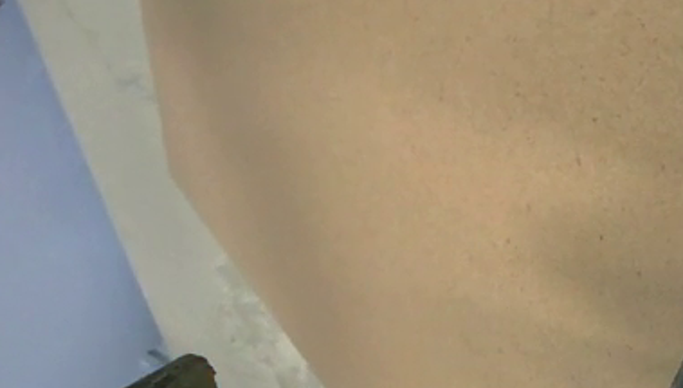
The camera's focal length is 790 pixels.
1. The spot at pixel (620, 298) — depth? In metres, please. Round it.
0.16 metres
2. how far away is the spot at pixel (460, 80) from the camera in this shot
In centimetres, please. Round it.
19 centimetres
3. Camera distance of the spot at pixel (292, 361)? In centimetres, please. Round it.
42 centimetres
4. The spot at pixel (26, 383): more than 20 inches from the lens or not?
yes
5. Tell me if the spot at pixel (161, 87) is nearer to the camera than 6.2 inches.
no
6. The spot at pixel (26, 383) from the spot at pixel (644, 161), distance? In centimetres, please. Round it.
56 centimetres
